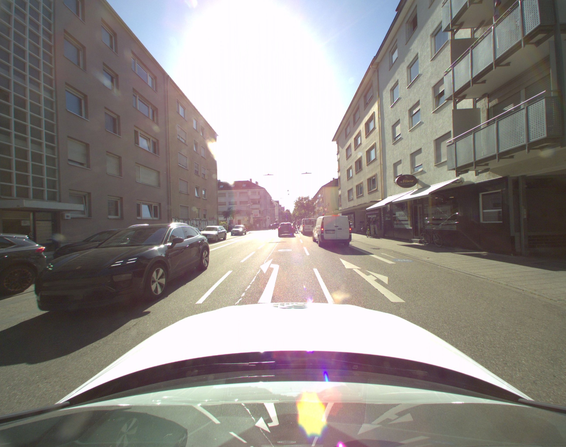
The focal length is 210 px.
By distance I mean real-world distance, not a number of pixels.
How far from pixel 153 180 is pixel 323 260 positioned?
666 inches

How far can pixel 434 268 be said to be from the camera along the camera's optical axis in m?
6.60

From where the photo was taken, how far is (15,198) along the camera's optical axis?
8884mm

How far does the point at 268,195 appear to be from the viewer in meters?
78.3

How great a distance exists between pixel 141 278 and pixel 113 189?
507 inches

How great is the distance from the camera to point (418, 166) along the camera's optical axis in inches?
524

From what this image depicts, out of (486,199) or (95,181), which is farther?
(95,181)

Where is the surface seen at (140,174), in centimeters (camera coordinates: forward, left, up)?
(1653, 1142, 370)

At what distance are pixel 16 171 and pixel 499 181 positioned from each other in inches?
759

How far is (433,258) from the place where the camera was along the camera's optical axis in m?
8.03

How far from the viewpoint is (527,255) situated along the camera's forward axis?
7.18 m

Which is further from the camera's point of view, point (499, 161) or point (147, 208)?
point (147, 208)

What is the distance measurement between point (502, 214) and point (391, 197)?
23.6ft

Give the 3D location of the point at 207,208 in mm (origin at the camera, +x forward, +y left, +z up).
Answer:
(28886, 10905, 1811)

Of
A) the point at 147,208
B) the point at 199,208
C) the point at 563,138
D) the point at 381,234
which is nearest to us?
the point at 563,138

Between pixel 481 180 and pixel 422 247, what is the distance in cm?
376

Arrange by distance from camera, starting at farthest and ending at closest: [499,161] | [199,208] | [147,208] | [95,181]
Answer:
[199,208], [147,208], [95,181], [499,161]

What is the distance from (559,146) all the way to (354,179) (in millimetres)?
20426

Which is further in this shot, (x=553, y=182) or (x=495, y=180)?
(x=553, y=182)

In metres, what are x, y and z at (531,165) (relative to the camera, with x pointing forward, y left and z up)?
(6.74, -7.79, 1.79)

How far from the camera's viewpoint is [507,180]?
8.79 meters

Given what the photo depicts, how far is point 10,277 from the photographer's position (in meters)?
5.36

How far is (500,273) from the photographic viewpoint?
557cm
